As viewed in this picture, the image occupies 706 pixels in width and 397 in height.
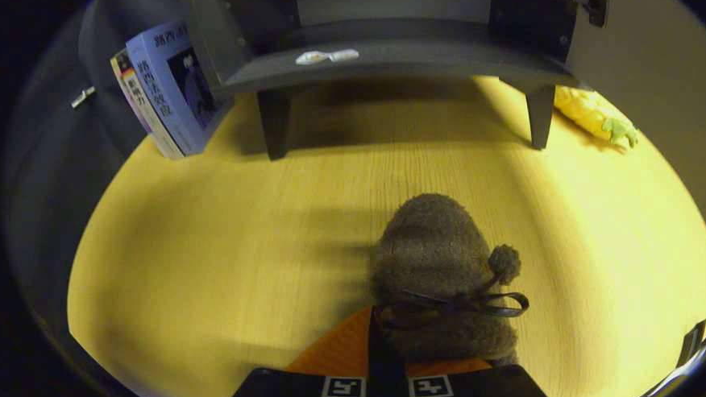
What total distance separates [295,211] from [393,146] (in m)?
0.140

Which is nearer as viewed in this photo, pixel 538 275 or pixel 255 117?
pixel 538 275

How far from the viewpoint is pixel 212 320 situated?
0.187 meters

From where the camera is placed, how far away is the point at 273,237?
0.777 feet

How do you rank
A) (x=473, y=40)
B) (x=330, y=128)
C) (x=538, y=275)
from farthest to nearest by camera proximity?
(x=330, y=128) → (x=473, y=40) → (x=538, y=275)

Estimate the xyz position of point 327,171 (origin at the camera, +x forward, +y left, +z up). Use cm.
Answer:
(28.5, 2.8, 3.3)

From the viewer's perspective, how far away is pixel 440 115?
0.330 meters

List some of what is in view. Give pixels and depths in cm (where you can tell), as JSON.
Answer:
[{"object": "shoe", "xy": [439, 262]}, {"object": "desk", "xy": [205, 262], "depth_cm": 22.9}]

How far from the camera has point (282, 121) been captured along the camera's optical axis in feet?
0.954

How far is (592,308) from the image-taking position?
0.133 meters

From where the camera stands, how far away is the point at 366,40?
242 millimetres

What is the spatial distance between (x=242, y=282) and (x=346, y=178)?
15.6cm

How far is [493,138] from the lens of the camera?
28.8cm

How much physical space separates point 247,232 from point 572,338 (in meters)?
0.312

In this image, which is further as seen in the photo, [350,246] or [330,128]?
[330,128]

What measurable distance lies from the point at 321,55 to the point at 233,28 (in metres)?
0.104

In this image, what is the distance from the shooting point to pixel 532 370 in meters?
0.118

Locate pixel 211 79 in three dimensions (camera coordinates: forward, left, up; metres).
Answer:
(0.193, 0.134, 0.122)
